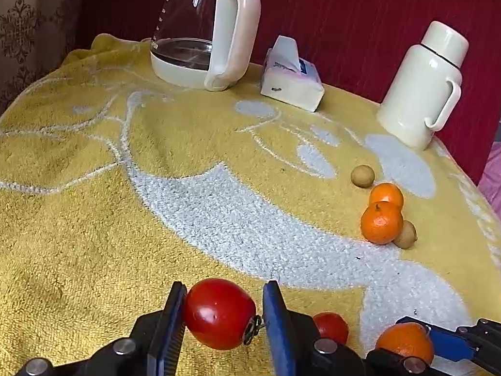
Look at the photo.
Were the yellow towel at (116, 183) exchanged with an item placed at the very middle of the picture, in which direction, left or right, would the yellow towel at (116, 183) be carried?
right
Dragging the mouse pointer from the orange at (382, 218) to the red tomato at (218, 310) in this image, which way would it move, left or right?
left
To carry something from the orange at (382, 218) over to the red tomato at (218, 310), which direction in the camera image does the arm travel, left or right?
left
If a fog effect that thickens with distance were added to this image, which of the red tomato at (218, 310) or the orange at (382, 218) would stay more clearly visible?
the red tomato
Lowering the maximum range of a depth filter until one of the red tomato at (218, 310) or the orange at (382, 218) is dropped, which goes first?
the orange
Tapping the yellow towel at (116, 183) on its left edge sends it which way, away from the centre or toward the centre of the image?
toward the centre
